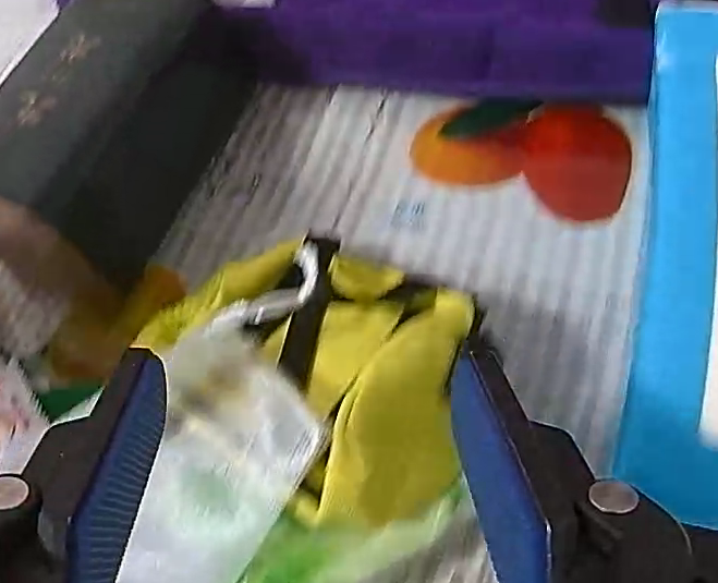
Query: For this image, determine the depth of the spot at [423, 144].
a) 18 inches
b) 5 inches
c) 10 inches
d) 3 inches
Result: c)
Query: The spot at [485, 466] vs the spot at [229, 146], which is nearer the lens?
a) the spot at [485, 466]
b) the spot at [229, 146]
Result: a)
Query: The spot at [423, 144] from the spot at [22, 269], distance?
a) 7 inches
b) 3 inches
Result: a)
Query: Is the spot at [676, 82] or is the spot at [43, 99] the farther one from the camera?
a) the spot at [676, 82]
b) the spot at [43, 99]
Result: b)
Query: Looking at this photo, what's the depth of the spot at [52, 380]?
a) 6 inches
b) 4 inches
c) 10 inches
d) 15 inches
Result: c)
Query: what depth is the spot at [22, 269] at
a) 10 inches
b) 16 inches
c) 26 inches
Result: a)
